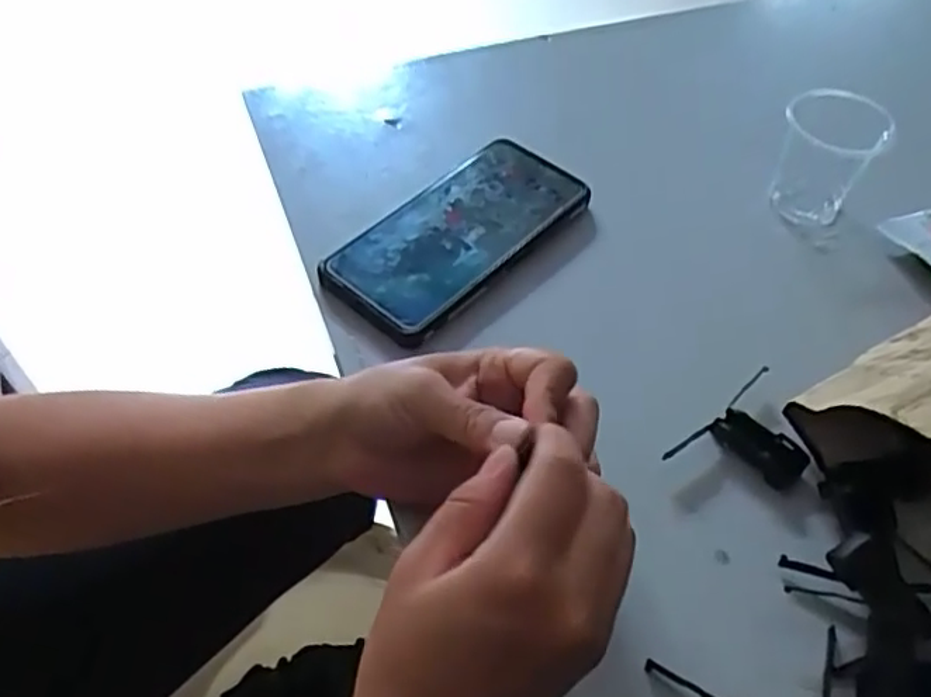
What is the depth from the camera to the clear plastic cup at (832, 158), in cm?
48.3
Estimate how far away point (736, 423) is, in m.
0.372
